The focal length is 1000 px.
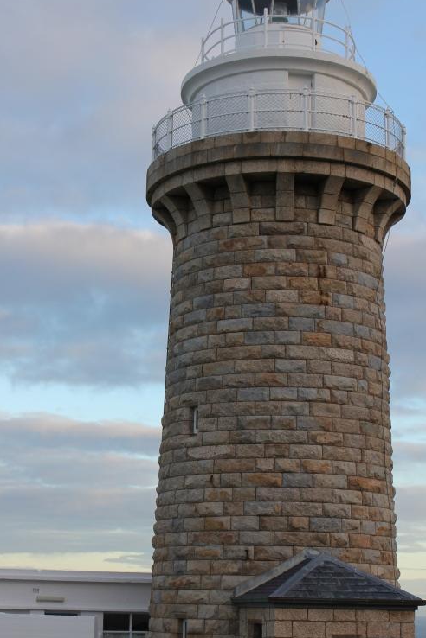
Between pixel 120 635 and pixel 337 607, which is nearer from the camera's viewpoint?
pixel 337 607

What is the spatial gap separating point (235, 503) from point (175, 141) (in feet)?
22.5

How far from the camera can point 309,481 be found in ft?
55.1

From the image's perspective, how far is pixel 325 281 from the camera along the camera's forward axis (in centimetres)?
1786

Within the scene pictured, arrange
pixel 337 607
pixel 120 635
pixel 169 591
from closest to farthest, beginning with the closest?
pixel 337 607, pixel 169 591, pixel 120 635

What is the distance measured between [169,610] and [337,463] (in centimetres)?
388

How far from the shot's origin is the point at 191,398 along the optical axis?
17.8 m

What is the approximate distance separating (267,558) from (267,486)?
119 centimetres

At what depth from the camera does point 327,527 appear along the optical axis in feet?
54.8

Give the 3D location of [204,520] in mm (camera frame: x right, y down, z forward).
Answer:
(-139, 3444, 16985)

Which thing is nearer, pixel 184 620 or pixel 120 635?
pixel 184 620

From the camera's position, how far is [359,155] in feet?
58.6

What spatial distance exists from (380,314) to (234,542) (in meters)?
5.14

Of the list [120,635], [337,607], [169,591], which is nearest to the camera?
[337,607]

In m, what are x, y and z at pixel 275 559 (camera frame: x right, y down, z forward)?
(1.04, 3.97, 16.44)

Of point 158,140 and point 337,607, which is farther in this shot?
point 158,140

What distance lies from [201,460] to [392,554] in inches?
148

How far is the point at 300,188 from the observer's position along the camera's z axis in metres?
18.1

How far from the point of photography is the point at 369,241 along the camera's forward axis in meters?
18.8

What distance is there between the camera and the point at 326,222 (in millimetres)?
18051

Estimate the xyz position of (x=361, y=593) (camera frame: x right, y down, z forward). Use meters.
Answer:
(2.21, 4.09, 14.85)

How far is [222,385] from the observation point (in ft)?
57.3

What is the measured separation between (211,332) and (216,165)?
9.72 ft
